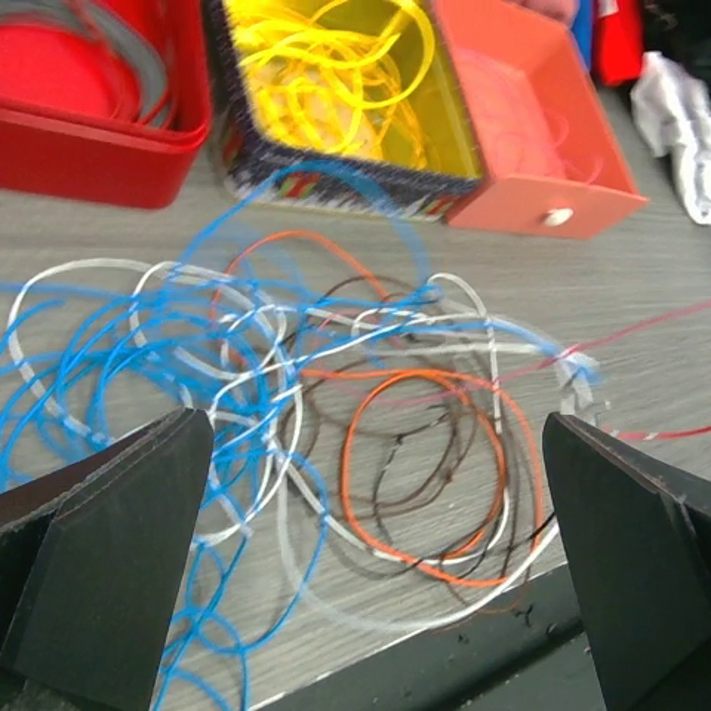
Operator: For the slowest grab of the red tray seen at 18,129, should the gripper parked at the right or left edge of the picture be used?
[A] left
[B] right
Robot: B
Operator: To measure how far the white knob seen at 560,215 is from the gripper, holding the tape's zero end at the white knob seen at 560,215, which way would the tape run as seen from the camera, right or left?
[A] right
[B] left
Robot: B
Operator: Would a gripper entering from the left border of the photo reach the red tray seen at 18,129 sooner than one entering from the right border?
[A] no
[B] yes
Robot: B
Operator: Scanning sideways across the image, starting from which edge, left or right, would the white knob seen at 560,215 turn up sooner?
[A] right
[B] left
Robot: A
